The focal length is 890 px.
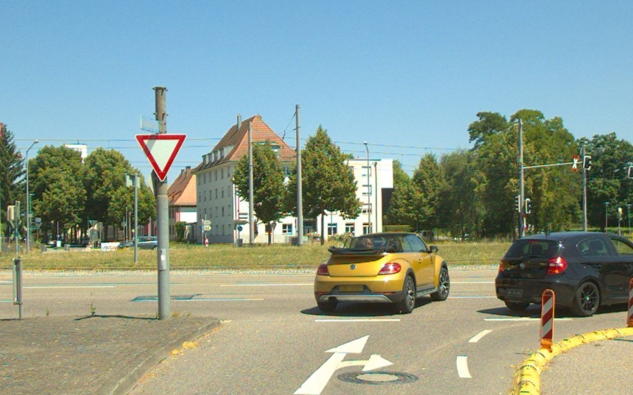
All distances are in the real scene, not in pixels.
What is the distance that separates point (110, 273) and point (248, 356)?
1933cm

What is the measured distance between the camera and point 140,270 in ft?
97.0

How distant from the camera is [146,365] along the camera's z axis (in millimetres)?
9357

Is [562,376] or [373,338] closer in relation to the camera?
[562,376]

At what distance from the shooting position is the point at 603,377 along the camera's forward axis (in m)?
9.16

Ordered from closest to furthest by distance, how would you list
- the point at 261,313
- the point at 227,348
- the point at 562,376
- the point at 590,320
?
1. the point at 562,376
2. the point at 227,348
3. the point at 590,320
4. the point at 261,313

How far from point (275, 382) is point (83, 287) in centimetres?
1629

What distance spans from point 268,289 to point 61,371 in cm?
1300

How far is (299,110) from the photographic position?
55260mm

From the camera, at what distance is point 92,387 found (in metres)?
7.91

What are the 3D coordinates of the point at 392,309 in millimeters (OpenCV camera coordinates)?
(1430, 2018, 16769)

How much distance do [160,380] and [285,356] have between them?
2133 mm

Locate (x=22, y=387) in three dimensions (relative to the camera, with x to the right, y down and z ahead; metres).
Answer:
(-2.66, 1.63, 7.92)

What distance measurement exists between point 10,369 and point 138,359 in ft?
4.45

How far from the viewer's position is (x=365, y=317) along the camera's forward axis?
50.6 ft

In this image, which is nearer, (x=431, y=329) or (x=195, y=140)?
(x=431, y=329)

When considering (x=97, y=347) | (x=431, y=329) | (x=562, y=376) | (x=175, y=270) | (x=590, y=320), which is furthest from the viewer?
(x=175, y=270)

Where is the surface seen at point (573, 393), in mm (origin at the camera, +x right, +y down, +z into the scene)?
(2421, 1759, 8370)

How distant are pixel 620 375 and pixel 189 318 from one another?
23.8 ft

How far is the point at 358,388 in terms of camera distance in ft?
27.8

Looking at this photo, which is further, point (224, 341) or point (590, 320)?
point (590, 320)

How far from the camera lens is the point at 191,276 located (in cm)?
2742

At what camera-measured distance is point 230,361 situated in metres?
10.4
